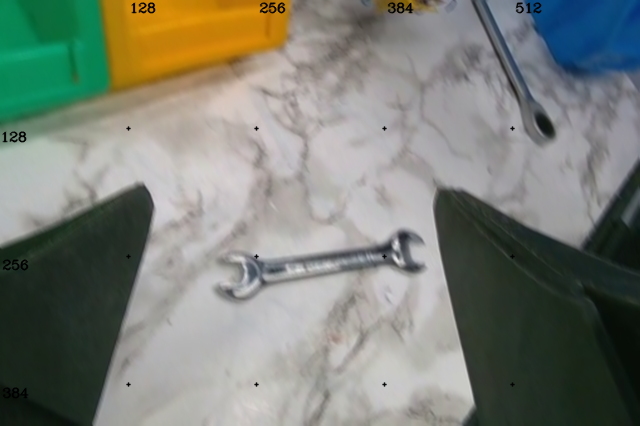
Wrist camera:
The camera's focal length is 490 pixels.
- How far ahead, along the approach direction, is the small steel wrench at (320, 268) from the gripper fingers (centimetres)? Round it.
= 5
